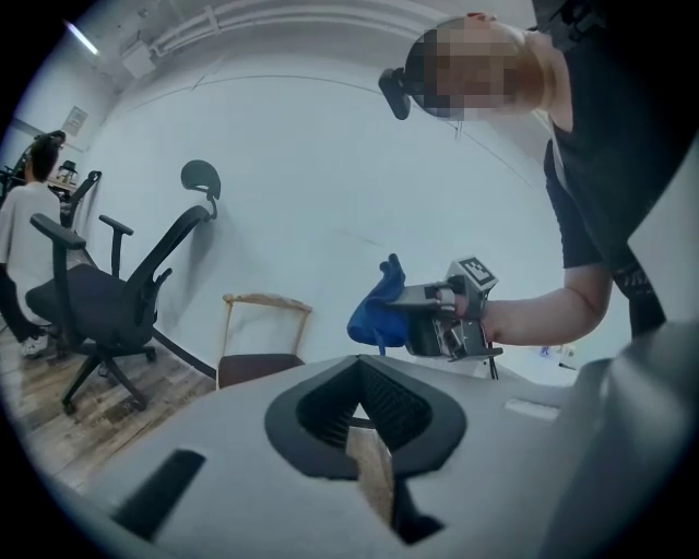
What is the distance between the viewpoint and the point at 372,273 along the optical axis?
0.81 m

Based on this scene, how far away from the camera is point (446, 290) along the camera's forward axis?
8.99 inches

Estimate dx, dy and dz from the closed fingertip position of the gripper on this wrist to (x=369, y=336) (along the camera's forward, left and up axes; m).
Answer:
(0.120, -0.015, -0.031)

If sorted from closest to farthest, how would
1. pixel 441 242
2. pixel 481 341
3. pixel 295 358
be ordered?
pixel 481 341 < pixel 295 358 < pixel 441 242

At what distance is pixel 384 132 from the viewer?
0.81m

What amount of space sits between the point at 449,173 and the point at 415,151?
0.25 metres

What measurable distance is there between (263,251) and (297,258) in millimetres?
182

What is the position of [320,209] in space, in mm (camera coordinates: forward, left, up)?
(785, 167, 350)

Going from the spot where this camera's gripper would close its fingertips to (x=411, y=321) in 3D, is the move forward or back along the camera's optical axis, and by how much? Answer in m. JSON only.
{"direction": "forward", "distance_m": 0.137}

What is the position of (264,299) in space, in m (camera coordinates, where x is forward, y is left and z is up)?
(0.644, 0.375, -0.090)

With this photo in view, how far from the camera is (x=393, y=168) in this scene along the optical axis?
81.6 cm

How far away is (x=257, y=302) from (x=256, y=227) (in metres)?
0.40

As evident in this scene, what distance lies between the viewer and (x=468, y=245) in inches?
33.76

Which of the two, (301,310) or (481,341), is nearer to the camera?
(481,341)

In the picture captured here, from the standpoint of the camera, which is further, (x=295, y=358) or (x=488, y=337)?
(x=295, y=358)

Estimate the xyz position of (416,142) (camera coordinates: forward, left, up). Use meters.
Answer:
(0.831, -0.398, 0.863)

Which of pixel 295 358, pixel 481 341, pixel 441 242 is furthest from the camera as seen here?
pixel 441 242

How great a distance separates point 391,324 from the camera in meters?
0.23

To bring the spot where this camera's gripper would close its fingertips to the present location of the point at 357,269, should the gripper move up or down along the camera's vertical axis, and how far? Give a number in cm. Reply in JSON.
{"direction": "up", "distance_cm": 9.9}

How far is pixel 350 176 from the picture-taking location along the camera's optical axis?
0.80 meters

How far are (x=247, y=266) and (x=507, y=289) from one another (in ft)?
5.27

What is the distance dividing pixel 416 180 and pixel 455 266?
2.691 feet

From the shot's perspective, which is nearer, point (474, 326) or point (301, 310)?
point (474, 326)

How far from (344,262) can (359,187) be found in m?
0.41

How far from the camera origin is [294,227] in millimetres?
775

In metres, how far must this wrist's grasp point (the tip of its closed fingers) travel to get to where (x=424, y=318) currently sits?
0.17

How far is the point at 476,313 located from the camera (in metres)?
0.21
